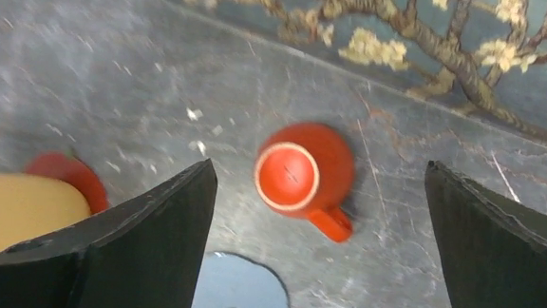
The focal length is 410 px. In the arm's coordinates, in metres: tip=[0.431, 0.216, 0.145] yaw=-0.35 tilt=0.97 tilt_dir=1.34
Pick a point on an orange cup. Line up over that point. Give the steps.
Orange cup: pixel (304, 163)
Going straight down, the gripper lands at: (353, 161)
Error right in the image ≈ -0.023 m
Error up in the image ≈ 0.000 m
Image right, in the arm's axes = (cos(yaw), sin(yaw)) = (cos(-0.35), sin(-0.35)) = (0.939, -0.343)
Image up, in the arm's axes = (-sin(yaw), cos(yaw)) = (0.343, 0.939)
Move = error right × image right + error up × image up = -0.023 × (0.939, -0.343) + 0.000 × (0.343, 0.939) = (-0.022, 0.008) m
Goal = tip + move = (0.431, 0.216) + (-0.022, 0.008) = (0.409, 0.224) m
Distance to move = √((-0.022)² + 0.008²) = 0.023 m
Lined up before moving (within 0.02 m)? 0.023 ≥ 0.02, so no
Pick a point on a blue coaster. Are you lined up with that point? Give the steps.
Blue coaster: pixel (240, 307)
Going straight down, the gripper lands at: (353, 161)
Error right in the image ≈ -0.082 m
Error up in the image ≈ -0.105 m
Image right, in the arm's axes = (cos(yaw), sin(yaw)) = (cos(-0.35), sin(-0.35)) = (0.939, -0.343)
Image up, in the arm's axes = (-sin(yaw), cos(yaw)) = (0.343, 0.939)
Move = error right × image right + error up × image up = -0.082 × (0.939, -0.343) + (-0.105) × (0.343, 0.939) = (-0.113, -0.070) m
Goal = tip + move = (0.431, 0.216) + (-0.113, -0.070) = (0.318, 0.146) m
Distance to move = √((-0.113)² + (-0.070)²) = 0.133 m
Lined up (within 0.02 m)? 0.133 ≥ 0.02, so no
